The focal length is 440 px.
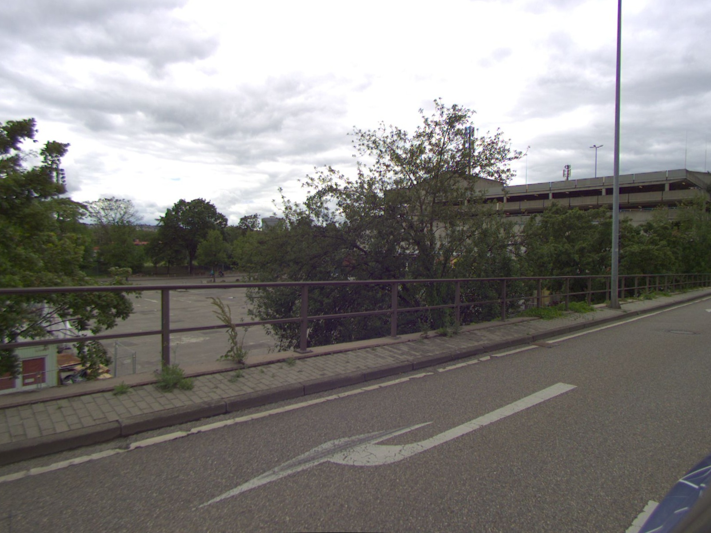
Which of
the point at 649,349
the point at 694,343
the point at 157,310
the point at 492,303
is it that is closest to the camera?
the point at 649,349

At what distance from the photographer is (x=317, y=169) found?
12.2 metres

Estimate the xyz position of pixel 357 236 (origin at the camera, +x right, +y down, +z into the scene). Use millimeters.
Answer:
(38, -666, 9952)

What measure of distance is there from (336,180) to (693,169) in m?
71.0

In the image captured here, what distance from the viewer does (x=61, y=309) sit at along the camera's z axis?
6589mm

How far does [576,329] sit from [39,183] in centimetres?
1086

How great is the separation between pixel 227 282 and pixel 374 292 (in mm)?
5762

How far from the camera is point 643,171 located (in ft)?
216

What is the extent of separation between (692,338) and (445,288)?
17.2 ft

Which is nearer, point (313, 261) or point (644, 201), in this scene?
point (313, 261)

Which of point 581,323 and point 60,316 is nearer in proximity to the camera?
point 60,316

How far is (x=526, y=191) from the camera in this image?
7801 centimetres

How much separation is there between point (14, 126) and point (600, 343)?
1025cm

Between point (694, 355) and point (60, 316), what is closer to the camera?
point (60, 316)

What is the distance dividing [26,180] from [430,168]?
28.8ft

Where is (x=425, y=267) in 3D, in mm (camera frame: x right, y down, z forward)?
(1754, 27, 11293)

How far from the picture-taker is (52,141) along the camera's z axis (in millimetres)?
4898

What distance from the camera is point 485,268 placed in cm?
1317

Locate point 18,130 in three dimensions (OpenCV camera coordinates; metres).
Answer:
(-4.22, -1.64, 5.35)

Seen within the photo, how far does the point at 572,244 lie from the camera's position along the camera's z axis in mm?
26113

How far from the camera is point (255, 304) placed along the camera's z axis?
36.5 feet

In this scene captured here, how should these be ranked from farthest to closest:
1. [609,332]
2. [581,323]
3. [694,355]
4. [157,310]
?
[157,310] > [581,323] > [609,332] > [694,355]

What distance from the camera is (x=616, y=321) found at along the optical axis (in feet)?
40.6
